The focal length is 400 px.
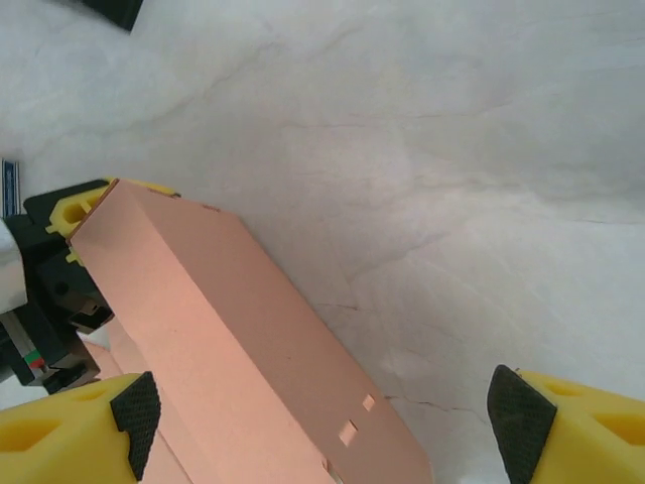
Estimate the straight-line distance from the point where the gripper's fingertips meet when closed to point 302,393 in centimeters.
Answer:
7.2

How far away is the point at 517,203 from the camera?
0.206 m

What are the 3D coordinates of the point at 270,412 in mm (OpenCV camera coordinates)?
(-17, 62, 144)

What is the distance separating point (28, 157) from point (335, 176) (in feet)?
1.037

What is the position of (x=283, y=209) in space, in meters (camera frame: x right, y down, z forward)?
(-0.022, -0.022, 0.261)

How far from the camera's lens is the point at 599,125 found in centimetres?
19.3

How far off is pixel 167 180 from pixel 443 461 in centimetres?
26.3

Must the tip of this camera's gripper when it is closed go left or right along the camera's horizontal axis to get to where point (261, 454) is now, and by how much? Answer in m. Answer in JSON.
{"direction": "left", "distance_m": 0.022}

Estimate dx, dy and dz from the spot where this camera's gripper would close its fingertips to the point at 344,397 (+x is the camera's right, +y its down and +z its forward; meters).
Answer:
(0.011, 0.037, 0.093)

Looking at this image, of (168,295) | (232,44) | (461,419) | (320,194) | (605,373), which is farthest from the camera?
(232,44)

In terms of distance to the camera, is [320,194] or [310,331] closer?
[310,331]

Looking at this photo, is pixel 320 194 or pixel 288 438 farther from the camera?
pixel 320 194

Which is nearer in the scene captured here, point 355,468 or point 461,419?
point 355,468

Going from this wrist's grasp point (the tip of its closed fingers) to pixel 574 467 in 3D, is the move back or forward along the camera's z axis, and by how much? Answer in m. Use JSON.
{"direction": "back", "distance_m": 0.029}

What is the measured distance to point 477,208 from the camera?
21.4 cm

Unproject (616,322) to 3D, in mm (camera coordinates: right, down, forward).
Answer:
(142, 37, 186)

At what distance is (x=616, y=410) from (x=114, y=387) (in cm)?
9.5

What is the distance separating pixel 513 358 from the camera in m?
0.203

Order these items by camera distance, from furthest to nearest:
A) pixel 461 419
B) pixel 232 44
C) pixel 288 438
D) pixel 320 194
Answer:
pixel 232 44
pixel 320 194
pixel 461 419
pixel 288 438

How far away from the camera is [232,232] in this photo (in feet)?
0.780

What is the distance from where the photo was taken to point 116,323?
309 mm

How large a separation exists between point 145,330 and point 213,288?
32 millimetres

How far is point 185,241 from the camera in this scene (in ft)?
0.586

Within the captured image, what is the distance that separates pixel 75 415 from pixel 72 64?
1.280 feet

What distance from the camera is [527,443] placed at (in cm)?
7.7

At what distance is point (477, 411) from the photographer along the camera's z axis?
0.682ft

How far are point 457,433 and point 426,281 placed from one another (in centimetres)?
8.2
